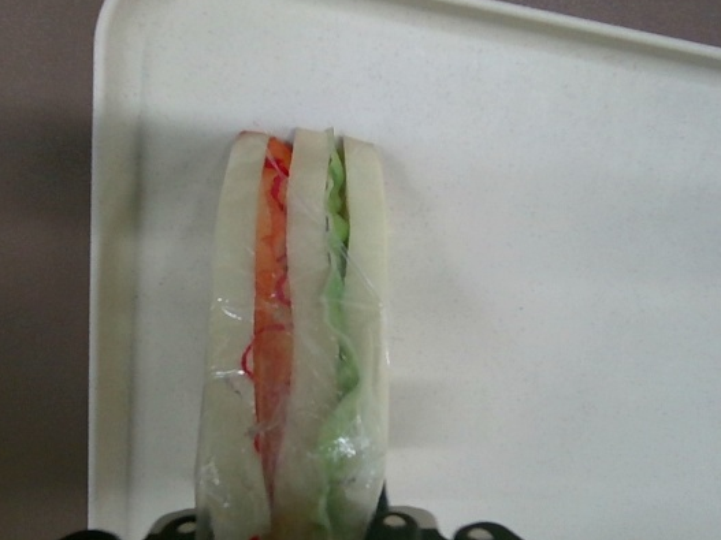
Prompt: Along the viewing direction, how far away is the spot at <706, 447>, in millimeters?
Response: approximately 226 mm

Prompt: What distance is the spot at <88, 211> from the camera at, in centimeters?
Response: approximately 18.8 cm

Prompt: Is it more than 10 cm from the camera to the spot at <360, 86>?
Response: yes

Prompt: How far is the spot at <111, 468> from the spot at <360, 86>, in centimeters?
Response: approximately 17.7 cm

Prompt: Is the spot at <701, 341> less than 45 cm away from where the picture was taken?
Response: yes

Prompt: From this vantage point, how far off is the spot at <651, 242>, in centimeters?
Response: approximately 19.9 cm

